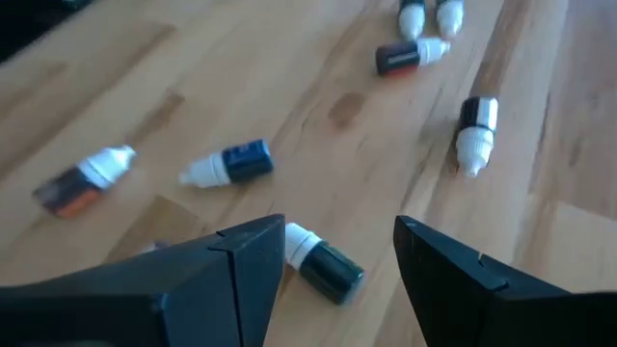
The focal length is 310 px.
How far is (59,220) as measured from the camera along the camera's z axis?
0.168 m

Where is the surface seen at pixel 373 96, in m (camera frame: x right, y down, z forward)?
(0.038, -0.051, 0.206)

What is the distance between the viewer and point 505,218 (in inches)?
6.28

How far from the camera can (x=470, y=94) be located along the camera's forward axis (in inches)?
8.05

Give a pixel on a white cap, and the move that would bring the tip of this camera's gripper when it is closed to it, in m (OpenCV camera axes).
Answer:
(300,243), offset (-0.017, 0.013, 0.033)

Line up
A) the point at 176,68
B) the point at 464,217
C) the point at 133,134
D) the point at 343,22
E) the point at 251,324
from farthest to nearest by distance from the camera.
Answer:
the point at 343,22 > the point at 176,68 > the point at 133,134 > the point at 464,217 > the point at 251,324

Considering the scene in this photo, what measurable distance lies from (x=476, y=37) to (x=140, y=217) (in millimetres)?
259

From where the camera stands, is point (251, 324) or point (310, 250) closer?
point (251, 324)

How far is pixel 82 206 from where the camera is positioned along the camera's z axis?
0.169 meters

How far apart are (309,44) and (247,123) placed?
0.280 ft

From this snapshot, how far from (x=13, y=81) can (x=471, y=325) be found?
0.316 m

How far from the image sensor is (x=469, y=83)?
0.210 metres

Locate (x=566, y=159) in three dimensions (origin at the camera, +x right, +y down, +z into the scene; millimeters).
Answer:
(143, -8, 177)

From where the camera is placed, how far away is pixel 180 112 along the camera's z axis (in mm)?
206

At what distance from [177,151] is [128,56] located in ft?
0.355

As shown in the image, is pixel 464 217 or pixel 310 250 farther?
pixel 464 217

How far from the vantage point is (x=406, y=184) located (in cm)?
17.2

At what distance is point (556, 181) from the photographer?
169 millimetres
